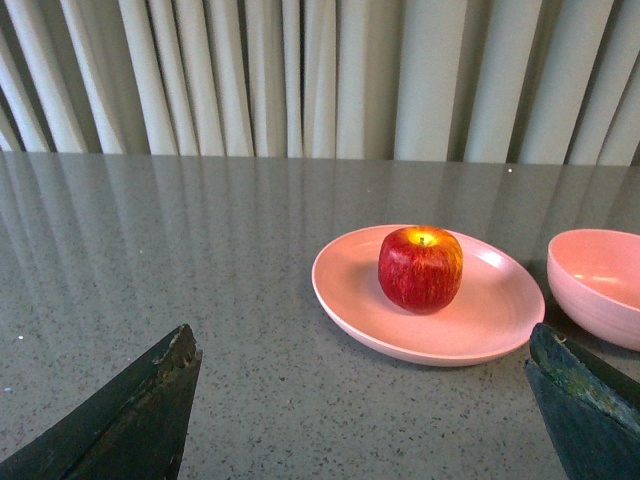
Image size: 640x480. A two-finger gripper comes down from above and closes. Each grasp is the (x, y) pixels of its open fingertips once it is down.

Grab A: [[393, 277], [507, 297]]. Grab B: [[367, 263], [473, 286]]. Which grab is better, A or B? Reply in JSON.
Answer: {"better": "B", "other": "finger_hits_object"}

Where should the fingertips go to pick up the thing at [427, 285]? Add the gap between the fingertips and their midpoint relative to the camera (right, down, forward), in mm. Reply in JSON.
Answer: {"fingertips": [[365, 264], [473, 282]], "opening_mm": 88, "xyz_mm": [82, 23, 332]}

